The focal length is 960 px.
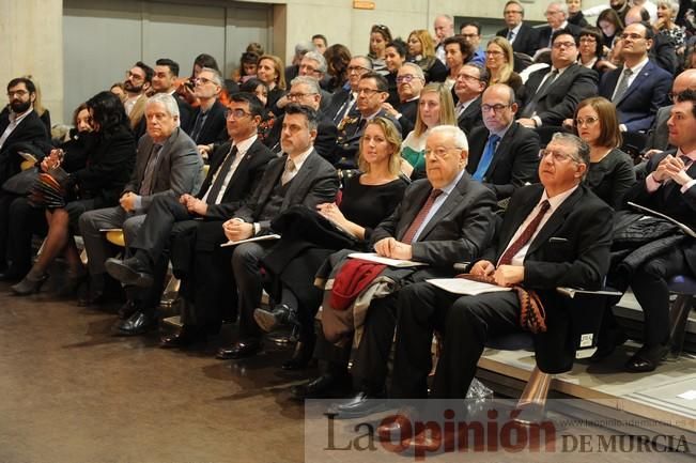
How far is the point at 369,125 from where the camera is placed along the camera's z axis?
16.0 ft

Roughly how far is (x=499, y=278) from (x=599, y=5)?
9.94 m

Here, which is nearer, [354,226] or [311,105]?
[354,226]

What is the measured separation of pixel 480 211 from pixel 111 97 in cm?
318

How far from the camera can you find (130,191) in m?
6.22

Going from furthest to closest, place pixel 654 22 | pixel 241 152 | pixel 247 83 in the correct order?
pixel 654 22 → pixel 247 83 → pixel 241 152

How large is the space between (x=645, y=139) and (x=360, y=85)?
5.99 feet

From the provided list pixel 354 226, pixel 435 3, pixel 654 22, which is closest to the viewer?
pixel 354 226

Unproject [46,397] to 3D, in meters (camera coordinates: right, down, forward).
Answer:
(-1.40, 0.77, 4.47)

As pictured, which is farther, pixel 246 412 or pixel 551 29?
pixel 551 29

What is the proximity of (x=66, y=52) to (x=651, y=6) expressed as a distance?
6.45 meters

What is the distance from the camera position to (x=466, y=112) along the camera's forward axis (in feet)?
20.7

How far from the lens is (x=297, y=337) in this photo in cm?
497

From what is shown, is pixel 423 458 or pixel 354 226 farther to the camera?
pixel 354 226

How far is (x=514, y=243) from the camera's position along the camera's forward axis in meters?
4.29

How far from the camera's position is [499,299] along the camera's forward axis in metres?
3.97

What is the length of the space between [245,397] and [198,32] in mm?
7841

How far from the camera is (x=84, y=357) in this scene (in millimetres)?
5145

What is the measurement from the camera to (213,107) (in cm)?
724

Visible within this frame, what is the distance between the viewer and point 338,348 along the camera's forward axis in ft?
14.8

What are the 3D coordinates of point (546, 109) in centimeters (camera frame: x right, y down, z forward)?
(145, -89, 705)

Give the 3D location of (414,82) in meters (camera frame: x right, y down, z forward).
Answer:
(0.46, -1.04, 6.74)

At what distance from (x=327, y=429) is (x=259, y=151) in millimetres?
2138
